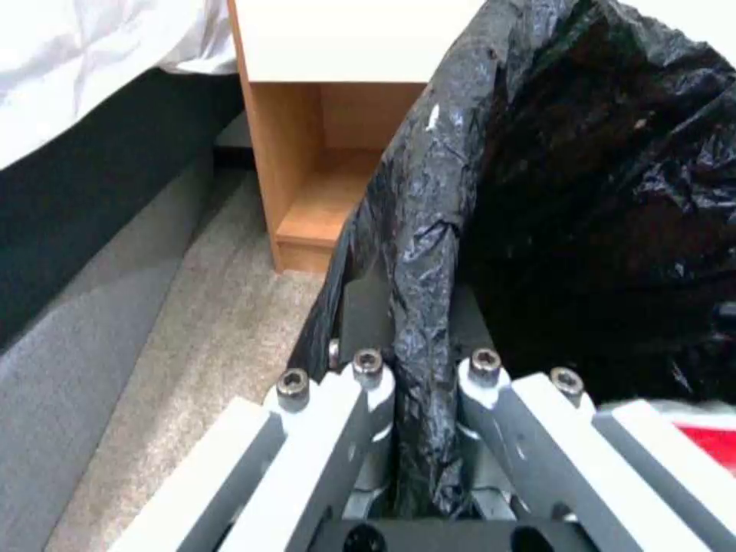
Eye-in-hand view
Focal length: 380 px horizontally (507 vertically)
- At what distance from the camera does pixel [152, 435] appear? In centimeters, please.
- 50.9 cm.
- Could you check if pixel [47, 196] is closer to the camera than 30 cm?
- Nope.
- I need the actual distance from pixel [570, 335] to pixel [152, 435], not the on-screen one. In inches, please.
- 20.6 in.
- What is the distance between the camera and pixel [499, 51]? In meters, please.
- 0.121 m.
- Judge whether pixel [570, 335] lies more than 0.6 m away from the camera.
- Nope.
